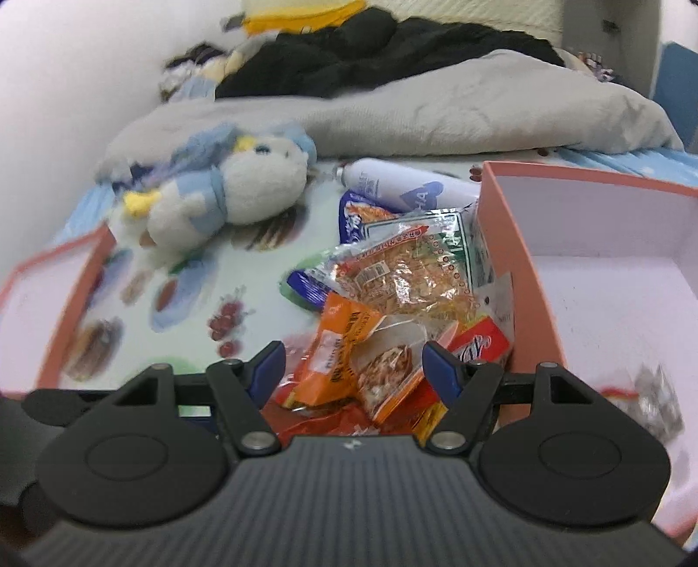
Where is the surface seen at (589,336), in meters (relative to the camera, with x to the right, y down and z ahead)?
(0.226, 0.063, 0.248)

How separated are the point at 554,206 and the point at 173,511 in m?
0.36

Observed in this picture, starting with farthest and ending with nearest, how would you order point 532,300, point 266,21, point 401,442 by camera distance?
point 266,21, point 532,300, point 401,442

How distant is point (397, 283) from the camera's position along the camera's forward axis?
0.917 ft

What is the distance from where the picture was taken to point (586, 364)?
23.0 centimetres

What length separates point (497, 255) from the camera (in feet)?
0.77

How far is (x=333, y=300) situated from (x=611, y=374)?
0.27 metres

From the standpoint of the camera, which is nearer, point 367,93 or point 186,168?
point 186,168

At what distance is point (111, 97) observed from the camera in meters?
1.00

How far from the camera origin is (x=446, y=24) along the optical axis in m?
0.72

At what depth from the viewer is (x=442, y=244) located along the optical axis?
297 millimetres

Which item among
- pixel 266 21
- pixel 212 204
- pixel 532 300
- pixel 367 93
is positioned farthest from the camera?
pixel 266 21

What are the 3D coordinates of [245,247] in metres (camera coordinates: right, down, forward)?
(-0.138, -0.031, 0.390)

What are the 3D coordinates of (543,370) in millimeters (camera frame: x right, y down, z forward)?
(55, 29, 80)

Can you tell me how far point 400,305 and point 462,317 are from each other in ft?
0.17

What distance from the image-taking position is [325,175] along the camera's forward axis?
0.48m

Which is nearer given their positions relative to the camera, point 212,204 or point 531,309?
point 531,309

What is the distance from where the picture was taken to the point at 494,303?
23.7 cm

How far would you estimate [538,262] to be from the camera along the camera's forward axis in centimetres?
32.1

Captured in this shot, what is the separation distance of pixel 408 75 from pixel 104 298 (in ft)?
2.27

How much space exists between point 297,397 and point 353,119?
0.42 m

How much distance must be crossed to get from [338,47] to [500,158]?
0.45 m

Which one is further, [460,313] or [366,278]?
[366,278]
